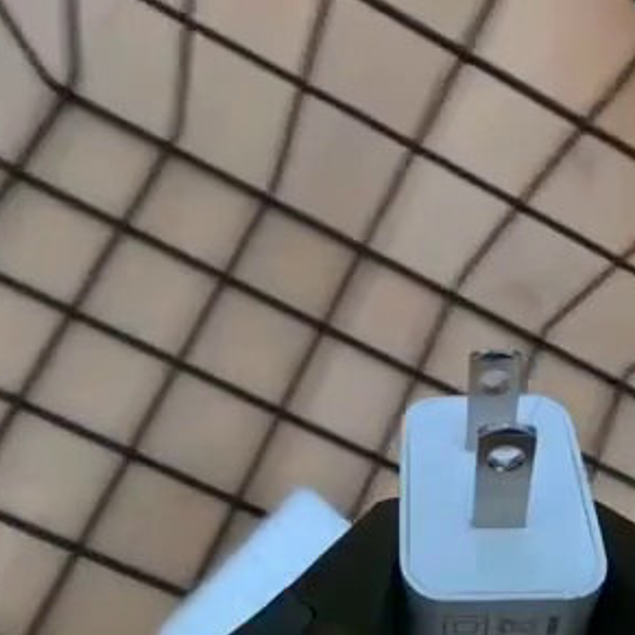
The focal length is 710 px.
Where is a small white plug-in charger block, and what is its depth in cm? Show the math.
Location: (500, 526)
Endpoints: (400, 554), (603, 554)
Span in the image = 603 - 400 = 203 px
Real span: about 2.3 cm
Distance = focal length * real span / span in the image = 710 * 2.3 / 203 = 8.0 cm
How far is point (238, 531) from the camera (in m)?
0.178
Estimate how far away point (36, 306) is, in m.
0.175
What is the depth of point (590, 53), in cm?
22.6
